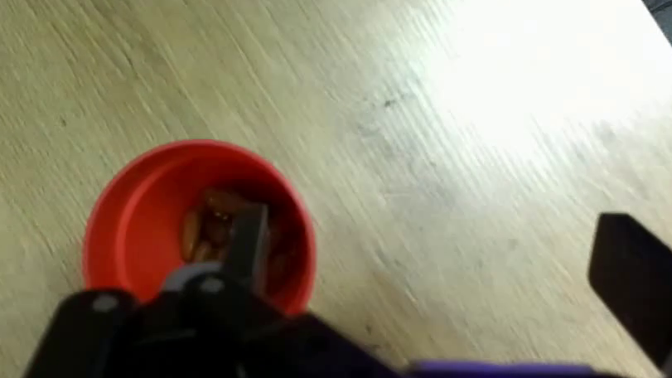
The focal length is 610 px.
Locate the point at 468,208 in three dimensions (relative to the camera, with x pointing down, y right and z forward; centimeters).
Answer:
(0.9, 6.1, 28.5)

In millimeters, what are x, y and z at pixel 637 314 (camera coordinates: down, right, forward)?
(28, 68, 141)

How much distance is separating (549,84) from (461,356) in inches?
5.18

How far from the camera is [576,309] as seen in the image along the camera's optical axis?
0.28 m

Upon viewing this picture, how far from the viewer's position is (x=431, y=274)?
282 mm

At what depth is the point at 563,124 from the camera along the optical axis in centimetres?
28.7

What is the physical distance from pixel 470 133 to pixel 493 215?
0.129 ft

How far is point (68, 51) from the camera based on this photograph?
289mm

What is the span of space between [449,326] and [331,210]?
75mm

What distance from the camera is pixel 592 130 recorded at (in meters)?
0.29

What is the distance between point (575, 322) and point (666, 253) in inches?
6.11

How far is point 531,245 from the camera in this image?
0.932ft

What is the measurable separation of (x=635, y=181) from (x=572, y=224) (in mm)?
35

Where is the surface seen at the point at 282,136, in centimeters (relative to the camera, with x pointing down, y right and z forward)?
(-2.5, -2.6, 28.6)

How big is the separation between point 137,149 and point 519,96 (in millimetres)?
182

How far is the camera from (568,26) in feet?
0.95

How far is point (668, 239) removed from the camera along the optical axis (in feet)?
0.93

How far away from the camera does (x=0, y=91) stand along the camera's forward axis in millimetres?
288
